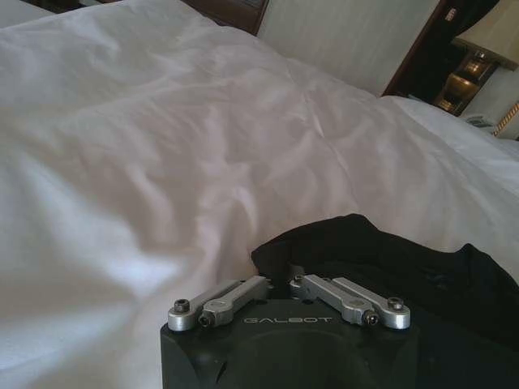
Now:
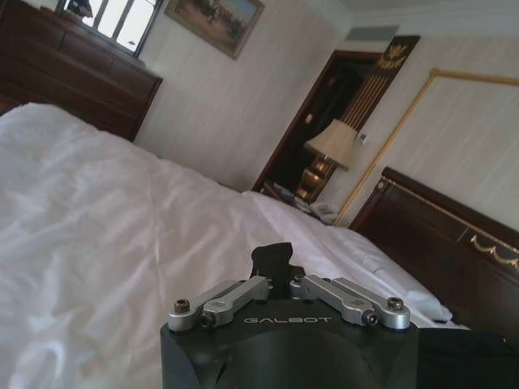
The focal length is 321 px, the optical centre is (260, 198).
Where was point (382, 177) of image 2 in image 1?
out of view
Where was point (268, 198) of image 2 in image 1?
[416, 102]
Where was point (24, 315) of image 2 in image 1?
[196, 158]
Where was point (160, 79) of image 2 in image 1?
out of view
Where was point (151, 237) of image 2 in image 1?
[308, 113]
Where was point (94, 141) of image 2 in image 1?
[222, 29]
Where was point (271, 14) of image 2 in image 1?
out of view
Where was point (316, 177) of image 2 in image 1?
[467, 83]
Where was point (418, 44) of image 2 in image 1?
out of view
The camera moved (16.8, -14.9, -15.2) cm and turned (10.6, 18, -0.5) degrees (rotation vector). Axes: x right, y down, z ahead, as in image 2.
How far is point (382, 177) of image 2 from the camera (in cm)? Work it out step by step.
Match in image 1: out of view, so can't triangulate
Depth: about 233.0 cm
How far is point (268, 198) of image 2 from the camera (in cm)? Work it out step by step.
Match in image 1: (416, 102)
Lens distortion: small
With the camera's turn undone = (416, 102) rotated by (-10.6, -18, 0.5) degrees = (302, 171)
Parallax in x = 302 - 268 = 34 px
Pixels from centre = 302 - 260 = 42 px
Depth = (focal length * move right - pixels from centre * move ahead) / parallax = (321 * 16.8 - 42 * (-15.2)) / 34 = (5392.8 - (-638.4)) / 34 = 6031.2 / 34 = 177.4 cm
